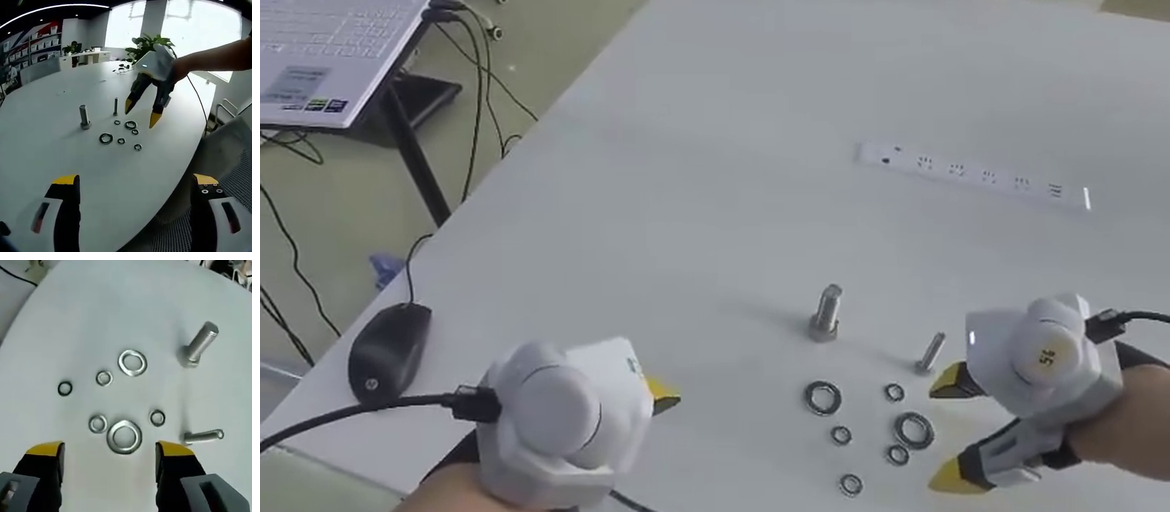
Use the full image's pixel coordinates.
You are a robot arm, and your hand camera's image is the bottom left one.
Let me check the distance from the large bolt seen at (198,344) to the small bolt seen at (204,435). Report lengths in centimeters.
9.6 cm
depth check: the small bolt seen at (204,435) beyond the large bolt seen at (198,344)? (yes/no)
No.
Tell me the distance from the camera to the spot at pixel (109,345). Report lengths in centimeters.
Approximately 18.3 cm.
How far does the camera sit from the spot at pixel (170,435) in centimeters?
Its depth is about 15.2 cm.
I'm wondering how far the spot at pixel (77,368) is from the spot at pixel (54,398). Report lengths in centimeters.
Close to 4.4 cm.
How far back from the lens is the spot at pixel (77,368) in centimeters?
It's 16.7 cm away.
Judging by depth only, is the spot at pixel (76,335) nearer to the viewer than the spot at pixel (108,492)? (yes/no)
No.
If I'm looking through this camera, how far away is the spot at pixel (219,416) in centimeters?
About 16.7 cm.
